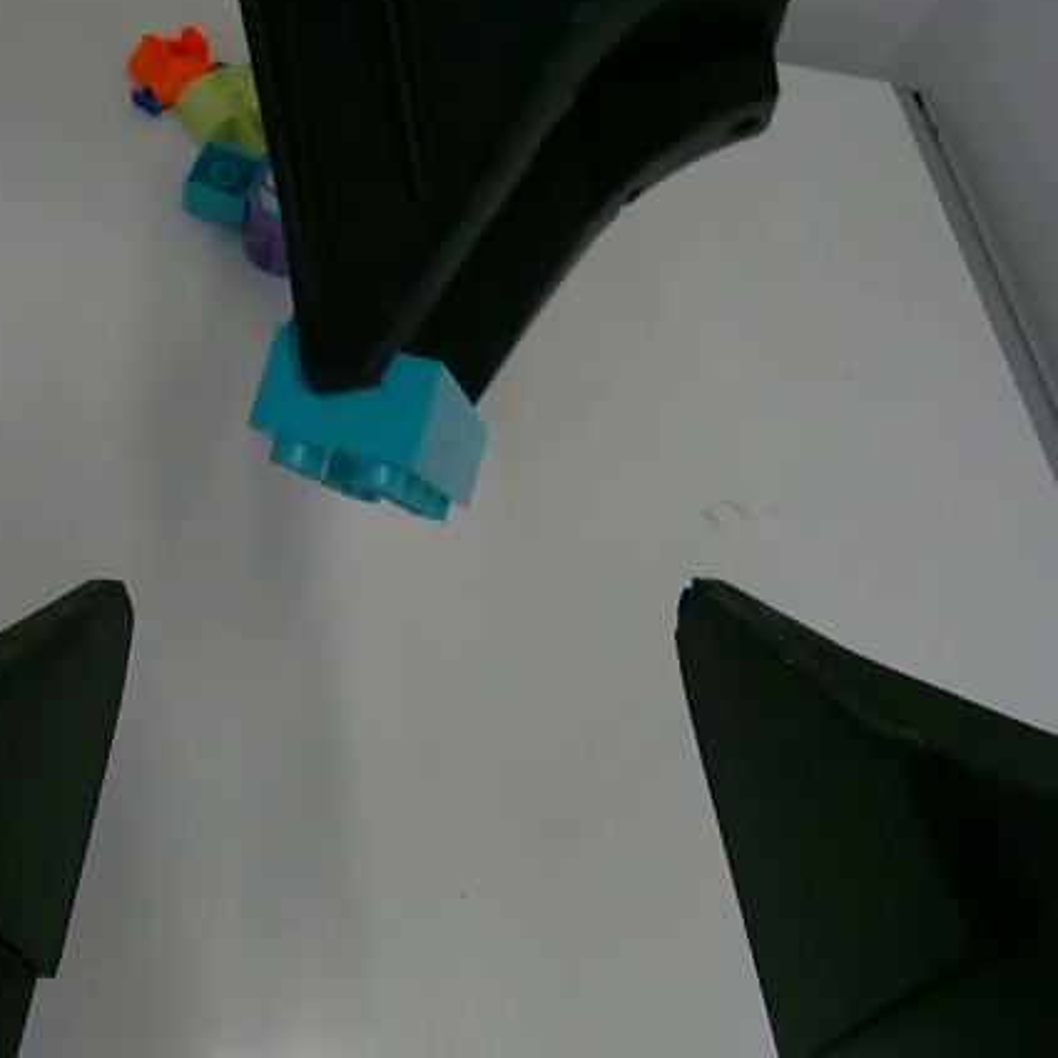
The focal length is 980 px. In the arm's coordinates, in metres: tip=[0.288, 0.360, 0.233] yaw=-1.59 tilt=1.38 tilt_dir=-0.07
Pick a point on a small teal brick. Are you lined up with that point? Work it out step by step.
Small teal brick: pixel (404, 441)
Going straight down, the gripper lands at: (238, 857)
Gap right in the image ≈ 0.001 m
Gap up in the image ≈ 0.032 m
Image right, in the arm's axes = (cos(yaw), sin(yaw)) = (cos(-1.59), sin(-1.59)) = (-0.019, -1.000)
Image up, in the arm's axes = (-sin(yaw), cos(yaw)) = (1.000, -0.019)
Move = gap right × image right + gap up × image up = 0.001 × (-0.019, -1.000) + 0.032 × (1.000, -0.019) = (0.032, -0.002) m
Target = tip + move = (0.288, 0.360) + (0.032, -0.002) = (0.320, 0.358) m
Distance to move = √(0.032² + (-0.002)²) = 0.032 m
Lined up (within 0.02 m)? 0.032 ≥ 0.02, so no
